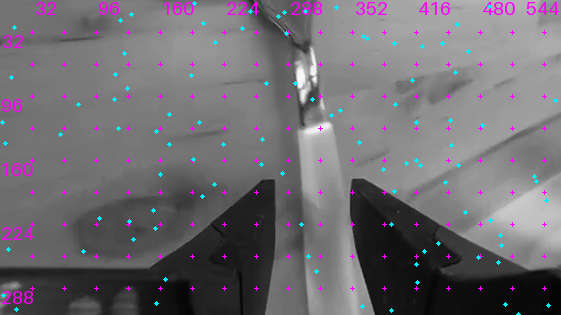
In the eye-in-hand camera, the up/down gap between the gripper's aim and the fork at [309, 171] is 0.5 cm up.
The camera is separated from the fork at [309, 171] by 11.4 cm.
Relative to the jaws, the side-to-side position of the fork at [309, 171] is 0.2 cm to the left.
